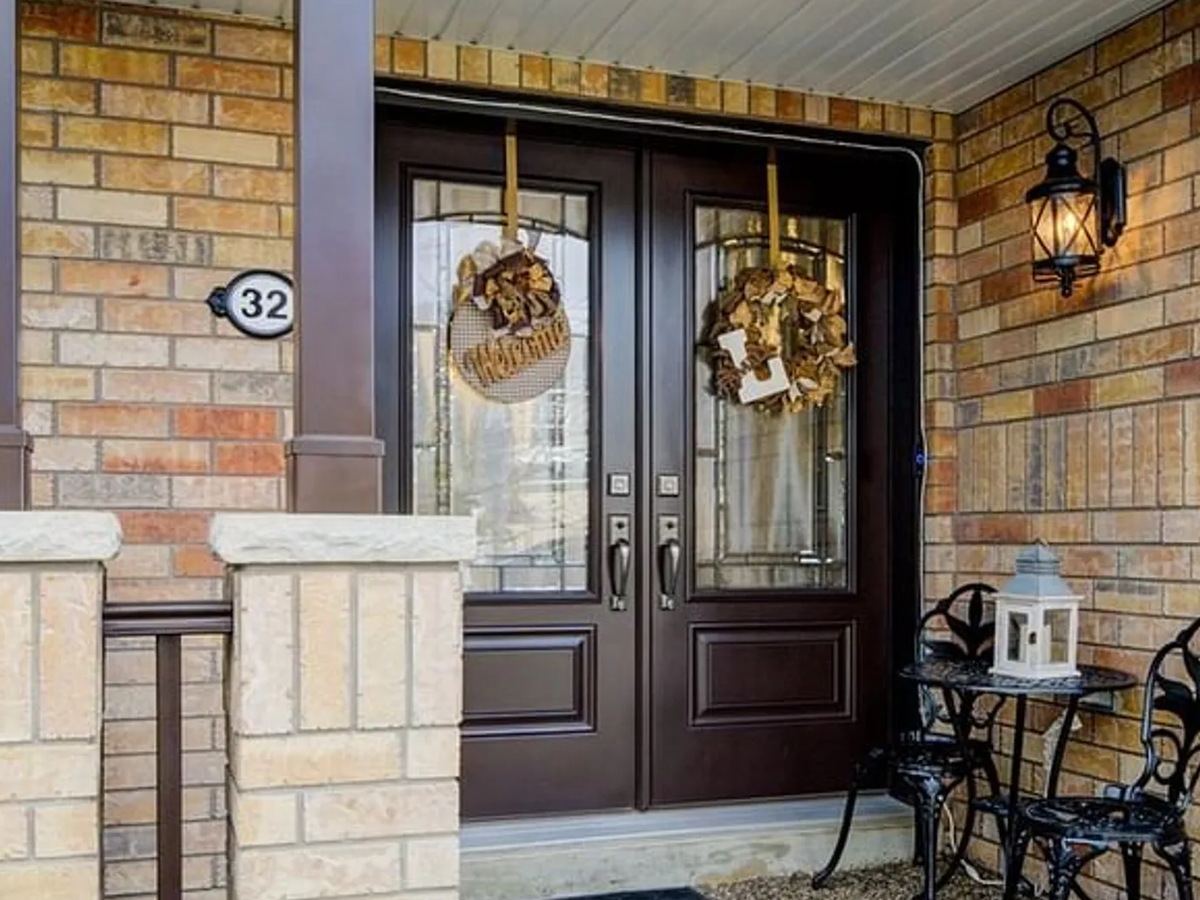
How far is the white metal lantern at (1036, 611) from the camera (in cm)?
320.7
